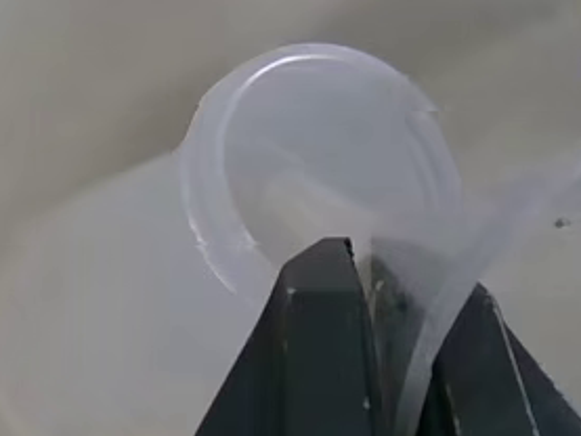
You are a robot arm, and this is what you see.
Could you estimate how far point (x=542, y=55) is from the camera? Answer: 338 mm
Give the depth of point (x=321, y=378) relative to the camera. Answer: 67 mm
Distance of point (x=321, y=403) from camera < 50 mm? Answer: No
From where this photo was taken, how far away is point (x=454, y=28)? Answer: 323 mm
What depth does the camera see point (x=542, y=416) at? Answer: 66 mm
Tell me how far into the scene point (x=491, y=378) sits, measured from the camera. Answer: 68 mm
